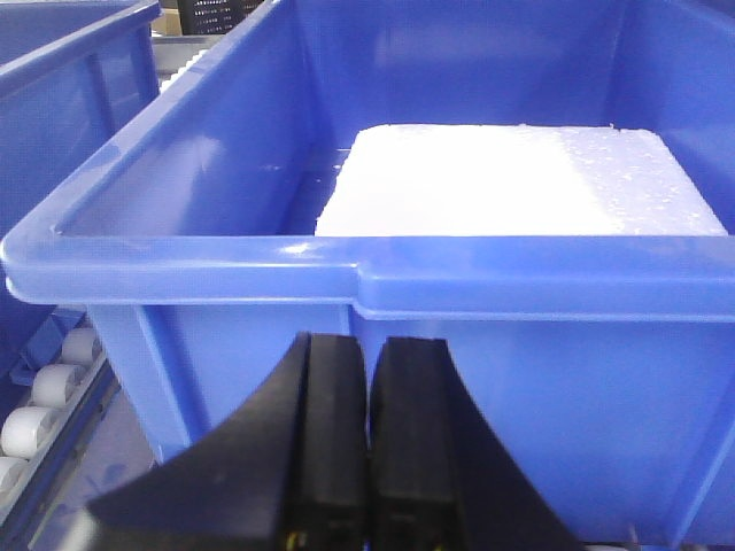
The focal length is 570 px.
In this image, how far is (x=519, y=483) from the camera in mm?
76

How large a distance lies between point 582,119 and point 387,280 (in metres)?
0.528

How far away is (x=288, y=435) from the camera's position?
0.082m

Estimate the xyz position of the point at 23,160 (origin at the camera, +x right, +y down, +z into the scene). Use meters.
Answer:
(-0.222, -0.060, 0.385)

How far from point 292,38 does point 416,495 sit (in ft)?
1.705

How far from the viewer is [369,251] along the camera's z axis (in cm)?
16.1

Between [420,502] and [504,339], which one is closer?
[420,502]

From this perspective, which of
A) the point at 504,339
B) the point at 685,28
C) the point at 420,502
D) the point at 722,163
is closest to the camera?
the point at 420,502

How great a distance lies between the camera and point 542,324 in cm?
18.0

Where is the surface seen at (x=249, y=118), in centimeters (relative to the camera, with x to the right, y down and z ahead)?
(-7.2, -9.1, 39.4)

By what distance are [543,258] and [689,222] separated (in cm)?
24.0

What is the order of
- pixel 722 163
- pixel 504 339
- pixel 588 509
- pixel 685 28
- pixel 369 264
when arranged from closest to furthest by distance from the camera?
1. pixel 369 264
2. pixel 504 339
3. pixel 588 509
4. pixel 722 163
5. pixel 685 28

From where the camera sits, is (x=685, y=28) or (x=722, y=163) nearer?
(x=722, y=163)

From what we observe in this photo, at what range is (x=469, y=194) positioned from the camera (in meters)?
0.385

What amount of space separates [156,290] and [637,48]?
50.6 cm

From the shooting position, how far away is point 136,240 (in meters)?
0.174

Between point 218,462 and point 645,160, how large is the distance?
424 mm

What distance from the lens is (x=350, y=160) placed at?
0.442 meters

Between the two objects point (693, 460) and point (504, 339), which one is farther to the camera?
point (693, 460)

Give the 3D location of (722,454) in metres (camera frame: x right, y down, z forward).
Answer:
(0.133, 0.074, 0.205)

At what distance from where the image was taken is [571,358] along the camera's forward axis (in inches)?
7.50

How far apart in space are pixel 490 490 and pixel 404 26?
55.5 centimetres

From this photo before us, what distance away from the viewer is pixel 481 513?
0.232ft
